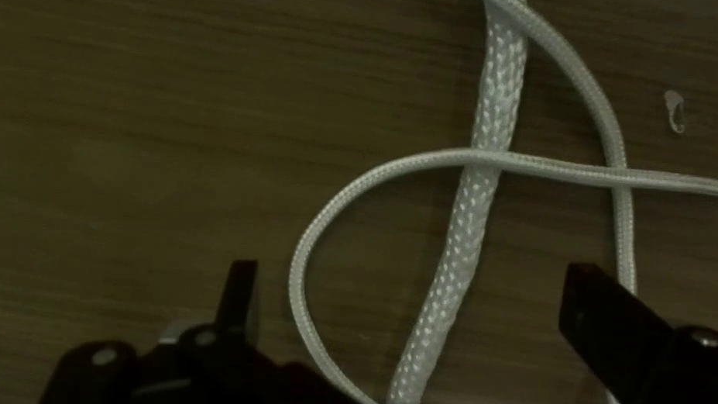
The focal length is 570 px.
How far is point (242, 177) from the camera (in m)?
0.215
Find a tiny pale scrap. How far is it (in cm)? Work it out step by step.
Location: (675, 111)
Opposite edges: (672, 90), (680, 135)
Apparent size = √((680 - 672)² + (135 - 90)²) = 46 px
True size ≈ 1.7 cm
Distance = focal length · true size / apparent size = 570 · 1.7 / 46 = 21.1 cm
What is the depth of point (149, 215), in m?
0.219
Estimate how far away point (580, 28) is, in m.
0.201
